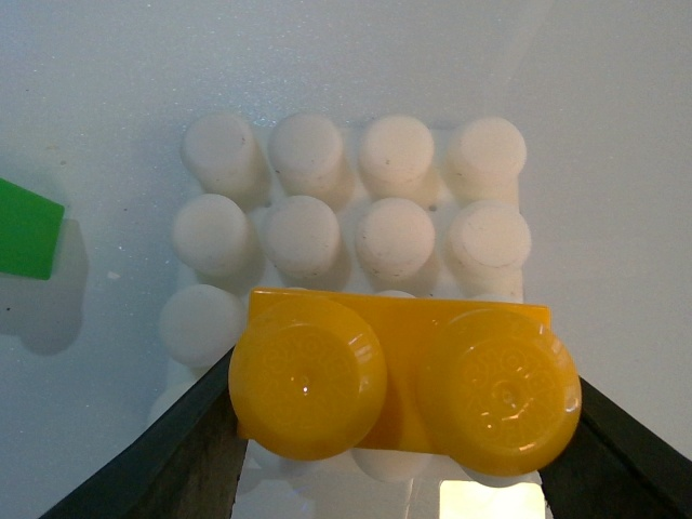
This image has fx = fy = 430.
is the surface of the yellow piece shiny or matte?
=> shiny and smooth
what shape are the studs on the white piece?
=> round, like short cylinders
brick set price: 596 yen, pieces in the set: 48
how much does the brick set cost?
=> the brick set costs 596 yen.
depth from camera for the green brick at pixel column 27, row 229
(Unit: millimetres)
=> 153
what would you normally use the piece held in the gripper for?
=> building things with other bricks
